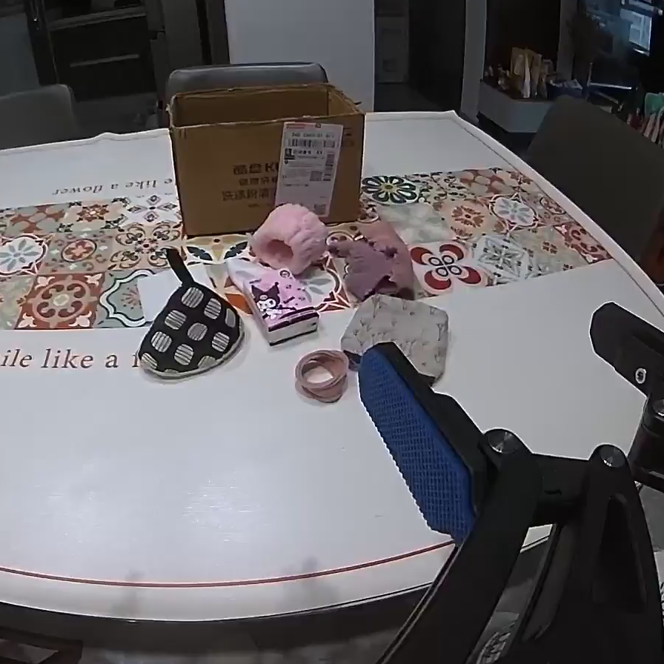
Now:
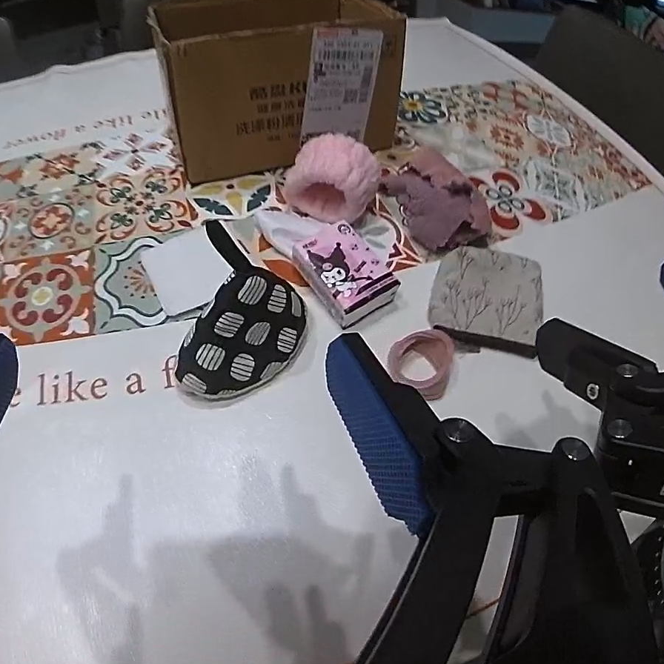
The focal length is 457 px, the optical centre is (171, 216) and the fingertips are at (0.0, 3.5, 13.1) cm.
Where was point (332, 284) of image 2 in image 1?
[263, 310]
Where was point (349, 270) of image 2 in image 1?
[279, 301]
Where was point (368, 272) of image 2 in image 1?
[294, 304]
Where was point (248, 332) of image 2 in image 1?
[189, 329]
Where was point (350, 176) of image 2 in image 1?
[297, 235]
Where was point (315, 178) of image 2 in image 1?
[272, 236]
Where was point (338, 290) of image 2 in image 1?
[266, 314]
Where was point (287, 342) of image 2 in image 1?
[220, 343]
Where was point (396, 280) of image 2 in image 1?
[315, 313]
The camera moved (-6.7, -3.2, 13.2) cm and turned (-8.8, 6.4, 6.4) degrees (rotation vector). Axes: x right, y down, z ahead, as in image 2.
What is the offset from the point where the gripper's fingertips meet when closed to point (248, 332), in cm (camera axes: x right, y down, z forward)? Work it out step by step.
Same point in image 1: (189, 329)
Lens distortion: small
With the camera's turn undone = (189, 329) rotated by (8.8, -6.4, -6.4) degrees = (146, 257)
Disparity in x = 146 - 248 = -102 px
Pixels from centre = 146 - 171 = -25 px
Depth = (focal length * move right - pixels from centre * move ahead) / disparity = (457 * (-6.7) - (-25) * 13.2) / (-102) = (-3061.9 - (-330)) / (-102) = -2731.9 / (-102) = 26.8 cm
Right of the camera ≈ 4.6 cm
Down from the camera ≈ 7.0 cm
Offset = (right, down, depth) - fingertips = (4.6, 7.0, 26.8) - (0.0, 3.5, 13.1) = (4.6, 3.5, 13.7) cm
Is that point where the fingertips would close? no
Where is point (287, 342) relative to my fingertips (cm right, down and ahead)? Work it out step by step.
Same point in image 1: (220, 343)
Lens distortion: small
With the camera's turn undone = (220, 343) rotated by (8.8, -6.4, -6.4) degrees = (178, 266)
Disparity in x = 178 - 287 = -109 px
Pixels from centre = 178 - 171 = 7 px
Depth = (focal length * move right - pixels from centre * move ahead) / disparity = (457 * (-6.7) - 7 * 13.2) / (-109) = (-3061.9 - 92.4) / (-109) = -3154.3 / (-109) = 28.9 cm
Right of the camera ≈ 7.7 cm
Down from the camera ≈ 8.4 cm
Offset = (right, down, depth) - fingertips = (7.7, 8.4, 28.9) - (0.0, 3.5, 13.1) = (7.7, 4.9, 15.8) cm
Is that point where the fingertips would close? no
